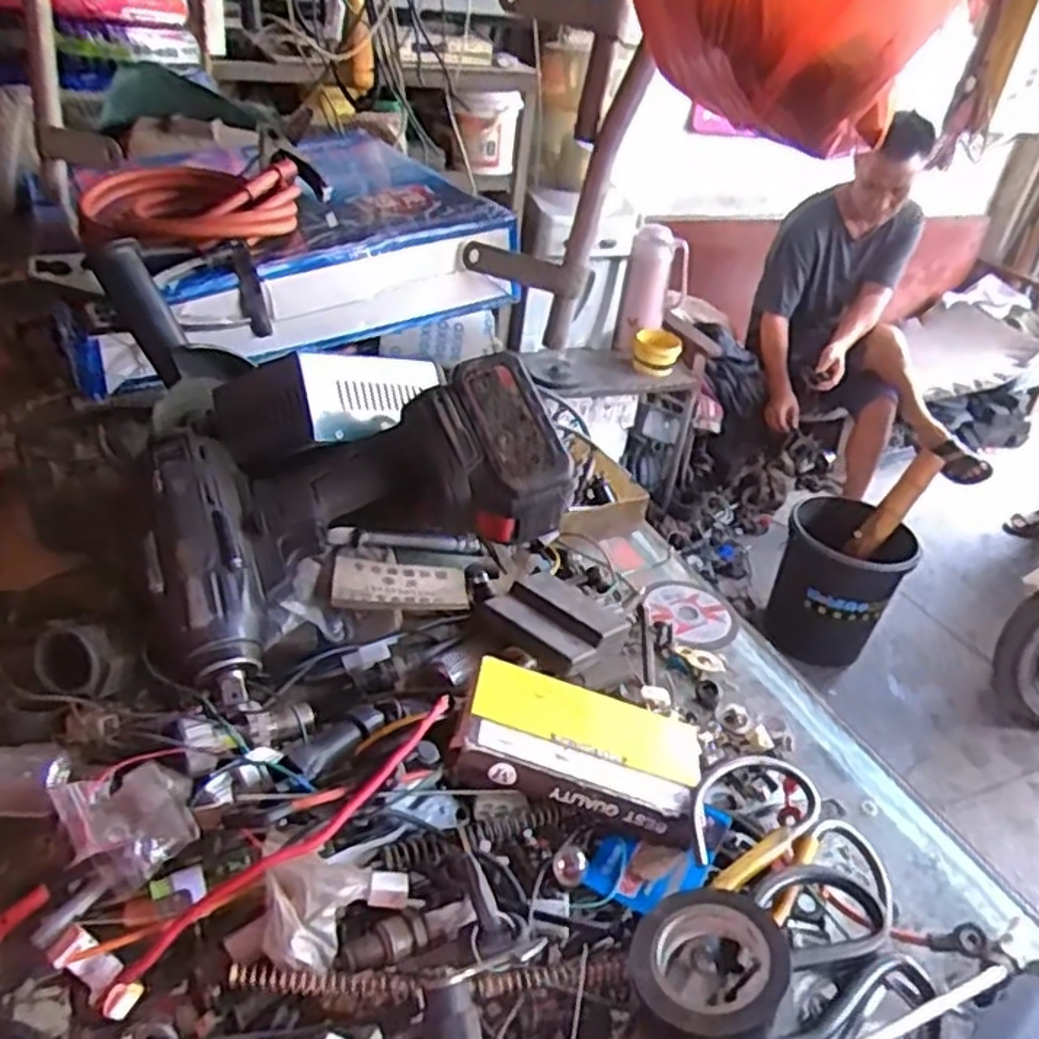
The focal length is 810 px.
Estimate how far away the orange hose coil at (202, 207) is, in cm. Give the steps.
Opposite edges: (77, 212), (298, 199)
Actual size ≈ 20.7 cm
Apparent size = √((298 - 77)² + (212 - 199)²) = 221 px
Depth = focal length · actual size / apparent size = 810 · 20.7 / 221 = 75.9 cm
